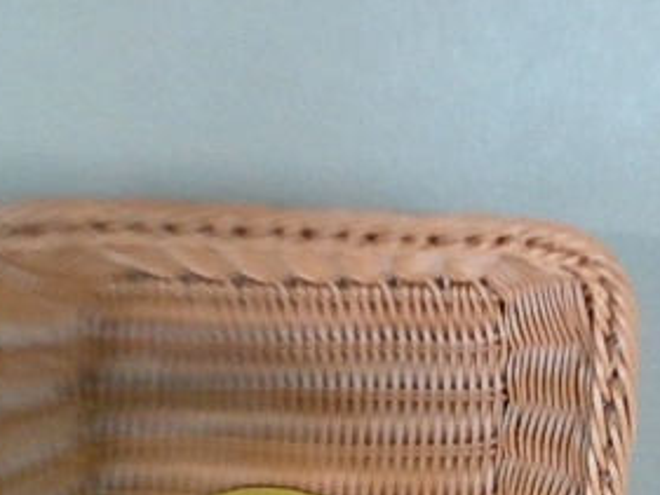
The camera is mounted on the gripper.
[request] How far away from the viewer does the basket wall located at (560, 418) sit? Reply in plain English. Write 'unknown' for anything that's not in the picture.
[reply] The z-distance from the camera to the basket wall located at (560, 418) is 32.8 centimetres.
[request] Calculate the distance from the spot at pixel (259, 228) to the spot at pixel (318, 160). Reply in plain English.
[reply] In the real scene, the spot at pixel (259, 228) and the spot at pixel (318, 160) are separated by 6.4 centimetres, point to point.
